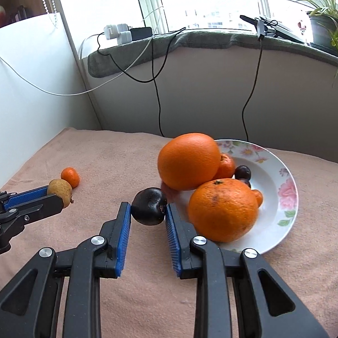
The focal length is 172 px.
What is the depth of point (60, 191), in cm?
14.8
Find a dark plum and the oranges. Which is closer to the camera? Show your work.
Dark plum: pixel (149, 202), depth ≈ 11.4 cm
Oranges: pixel (188, 161), depth ≈ 17.3 cm
Compare the depths: 11.4 < 17.3
Closer: dark plum
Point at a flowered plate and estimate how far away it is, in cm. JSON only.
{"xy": [281, 199], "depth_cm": 15.7}
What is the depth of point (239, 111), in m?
0.360
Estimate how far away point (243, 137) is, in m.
0.396
